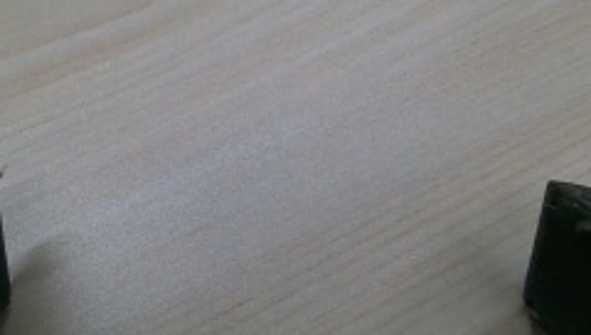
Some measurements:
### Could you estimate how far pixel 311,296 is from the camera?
11.7 cm

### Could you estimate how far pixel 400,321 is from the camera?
11.8 cm

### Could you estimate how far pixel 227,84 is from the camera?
13.6 cm

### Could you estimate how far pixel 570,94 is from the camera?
14.8 cm

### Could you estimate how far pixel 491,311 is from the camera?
12.2 cm

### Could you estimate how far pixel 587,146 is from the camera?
14.2 cm

